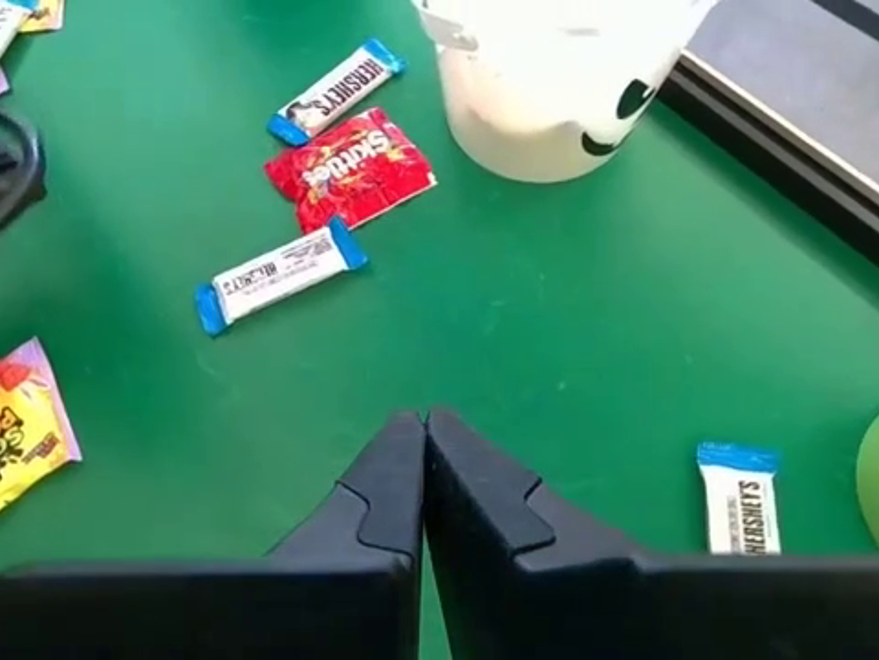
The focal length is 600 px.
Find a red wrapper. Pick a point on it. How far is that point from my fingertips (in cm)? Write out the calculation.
Where the fingertips would meet: pixel (426, 432), depth: about 10.9 cm
Red wrapper: pixel (361, 171), depth: about 35.0 cm
Forward = object depth - fingertip depth = 35.0 - 10.9 = 24.1 cm
Right of the fingertips: about -1.5 cm
Down from the fingertips: about -11.2 cm
Straight-line distance = sqrt(forward^2 + right^2 + down^2) = sqrt(24.1^2 + (-1.5)^2 + (-11.2)^2) = 26.6 cm
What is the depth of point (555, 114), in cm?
28.1
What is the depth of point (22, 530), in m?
0.293
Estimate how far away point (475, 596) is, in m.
0.070
